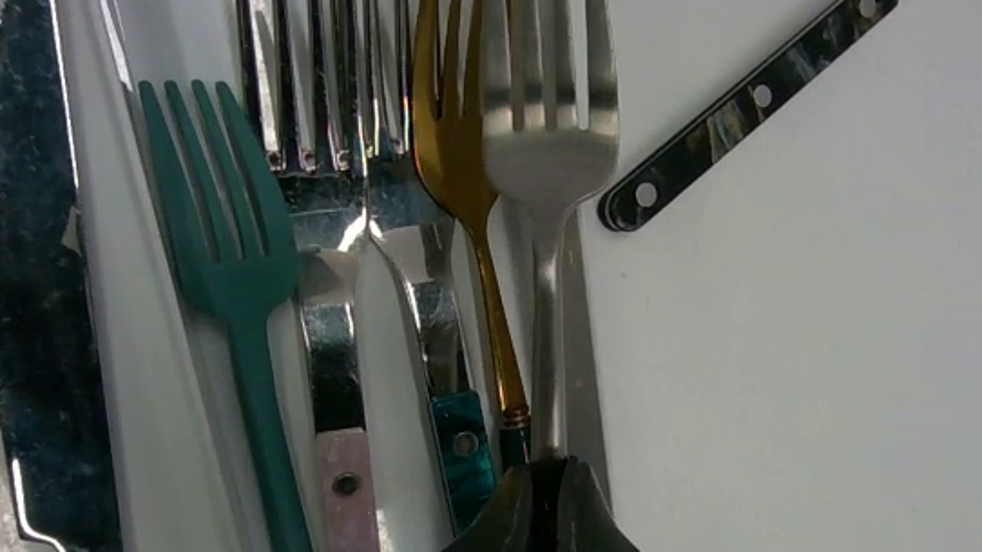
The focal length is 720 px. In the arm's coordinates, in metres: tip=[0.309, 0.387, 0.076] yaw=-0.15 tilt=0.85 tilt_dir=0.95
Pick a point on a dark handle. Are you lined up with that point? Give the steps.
Dark handle: at (789, 71)
Going straight down, the gripper lands at: (493, 445)
Gap right in the image ≈ 0.091 m
Gap up in the image ≈ 0.100 m
Image right, in the arm's axes = (cos(yaw), sin(yaw)) = (cos(-0.15), sin(-0.15)) = (0.989, -0.149)
Image up, in the arm's axes = (-sin(yaw), cos(yaw)) = (0.149, 0.989)
Move = gap right × image right + gap up × image up = 0.091 × (0.989, -0.149) + 0.100 × (0.149, 0.989) = (0.105, 0.085) m
New position = tip + move = (0.309, 0.387) + (0.105, 0.085) = (0.414, 0.472) m
Distance to move = √(0.105² + 0.085²) = 0.135 m
Lined up (within 0.02 m)? 0.135 ≥ 0.02, so no
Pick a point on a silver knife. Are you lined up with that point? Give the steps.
Silver knife: at (49, 380)
Going straight down, the gripper lands at: (493, 445)
Gap right in the image ≈ -0.091 m
Gap up in the image ≈ 0.023 m
Image right, in the arm's axes = (cos(yaw), sin(yaw)) = (cos(-0.15), sin(-0.15)) = (0.989, -0.149)
Image up, in the arm's axes = (-sin(yaw), cos(yaw)) = (0.149, 0.989)
Move = gap right × image right + gap up × image up = -0.091 × (0.989, -0.149) + 0.023 × (0.149, 0.989) = (-0.087, 0.036) m
New position = tip + move = (0.309, 0.387) + (-0.087, 0.036) = (0.222, 0.423) m
Distance to move = √((-0.087)² + 0.036²) = 0.094 m
Lined up (within 0.02 m)? 0.094 ≥ 0.02, so no
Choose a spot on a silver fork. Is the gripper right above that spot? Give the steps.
Silver fork: at (307, 140)
Going straight down, the gripper lands at: (493, 445)
Gap right in the image ≈ -0.040 m
Gap up in the image ≈ 0.072 m
Image right, in the arm's axes = (cos(yaw), sin(yaw)) = (cos(-0.15), sin(-0.15)) = (0.989, -0.149)
Image up, in the arm's axes = (-sin(yaw), cos(yaw)) = (0.149, 0.989)
Move = gap right × image right + gap up × image up = -0.040 × (0.989, -0.149) + 0.072 × (0.149, 0.989) = (-0.029, 0.077) m
New position = tip + move = (0.309, 0.387) + (-0.029, 0.077) = (0.280, 0.464) m
Distance to move = √((-0.029)² + 0.077²) = 0.082 m
Lined up (within 0.02 m)? 0.082 ≥ 0.02, so no
